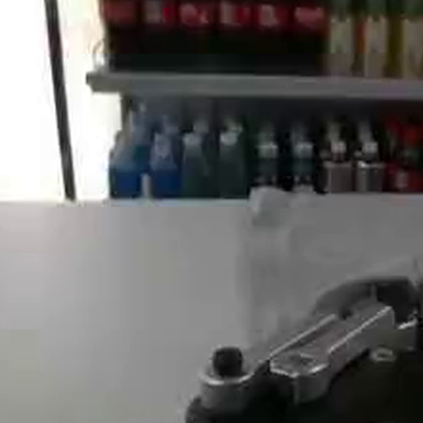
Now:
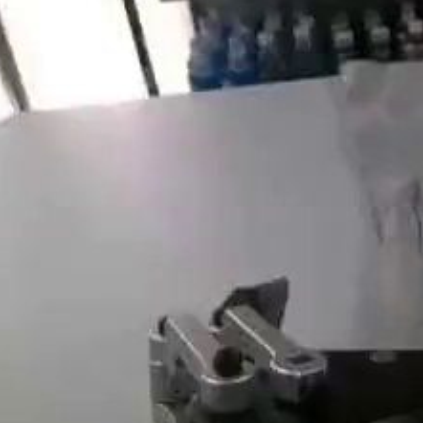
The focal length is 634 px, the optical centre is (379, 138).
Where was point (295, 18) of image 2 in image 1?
[224, 124]
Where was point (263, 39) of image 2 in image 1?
[189, 140]
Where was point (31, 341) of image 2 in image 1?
out of view
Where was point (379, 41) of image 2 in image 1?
[303, 155]
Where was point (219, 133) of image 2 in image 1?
[126, 245]
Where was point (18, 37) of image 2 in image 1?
out of view
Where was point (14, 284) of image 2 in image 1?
out of view
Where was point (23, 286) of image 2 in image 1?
out of view
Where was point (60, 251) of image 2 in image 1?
out of view
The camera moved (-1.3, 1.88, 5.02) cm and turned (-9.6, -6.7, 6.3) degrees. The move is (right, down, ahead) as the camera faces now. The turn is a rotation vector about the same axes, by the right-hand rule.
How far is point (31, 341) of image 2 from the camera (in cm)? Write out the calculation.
Match in image 1: out of view, so can't triangulate
Depth by eye ≈ 26.6 cm
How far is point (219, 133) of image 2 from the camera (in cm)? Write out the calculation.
Match in image 1: (126, 245)
Lens distortion: small
Corrected for the turn = (126, 245) rotated by (9.6, 6.7, -6.3) degrees = (219, 158)
Parallax in y = 158 − 133 = 25 px
Pixels from centre = 158 − 138 = 20 px
Depth = (focal length × move down − pixels from centre × move ahead) ÷ parallax = (634 × 1.88 − 20 × 5.02) ÷ 25 = (1191.92 − 100.4) ÷ 25 = 1091.52 ÷ 25 = 43.7 cm
